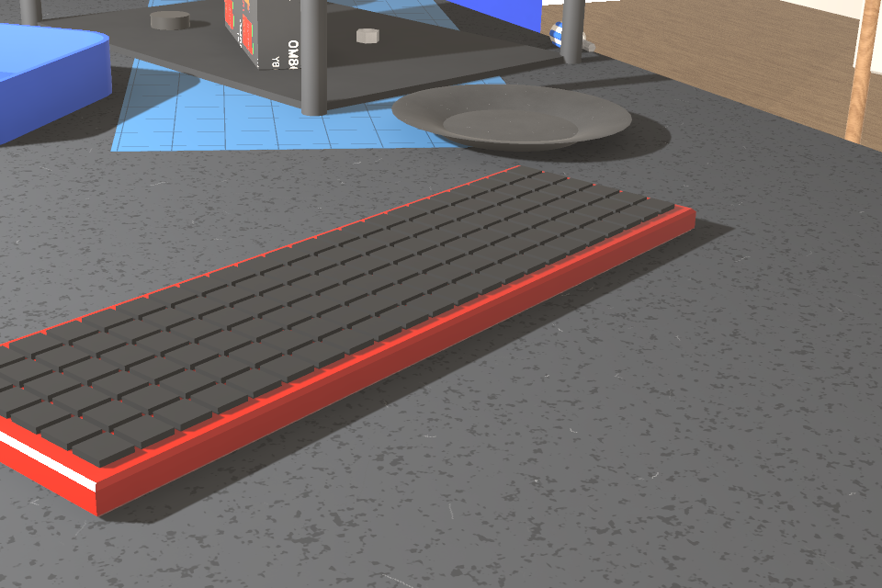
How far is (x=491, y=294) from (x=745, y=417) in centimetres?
14.4

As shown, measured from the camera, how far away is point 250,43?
1151 millimetres

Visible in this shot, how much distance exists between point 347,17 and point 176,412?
0.901m

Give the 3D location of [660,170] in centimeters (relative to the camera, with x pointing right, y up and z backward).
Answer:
(14.9, 8.4, -90.5)

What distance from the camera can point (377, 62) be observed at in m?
1.163

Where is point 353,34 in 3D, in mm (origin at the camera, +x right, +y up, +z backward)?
(-84, 249, -1277)

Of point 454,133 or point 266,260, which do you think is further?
point 454,133

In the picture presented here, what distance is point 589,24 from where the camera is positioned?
6.172 m

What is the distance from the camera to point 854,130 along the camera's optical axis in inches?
93.03

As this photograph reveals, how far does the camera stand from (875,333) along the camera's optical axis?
0.655 m

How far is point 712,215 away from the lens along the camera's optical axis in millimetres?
818

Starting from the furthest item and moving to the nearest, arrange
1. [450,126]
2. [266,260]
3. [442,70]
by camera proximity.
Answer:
[442,70] > [450,126] > [266,260]

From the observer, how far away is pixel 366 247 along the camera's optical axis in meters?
0.696

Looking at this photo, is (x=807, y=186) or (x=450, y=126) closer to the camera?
(x=807, y=186)

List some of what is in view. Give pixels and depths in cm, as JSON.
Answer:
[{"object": "cap", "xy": [170, 20], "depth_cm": 126.4}, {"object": "plate", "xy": [511, 116], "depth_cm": 101.2}]

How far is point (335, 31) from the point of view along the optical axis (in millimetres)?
1287

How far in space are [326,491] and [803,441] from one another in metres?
0.199

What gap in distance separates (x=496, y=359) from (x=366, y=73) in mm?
560
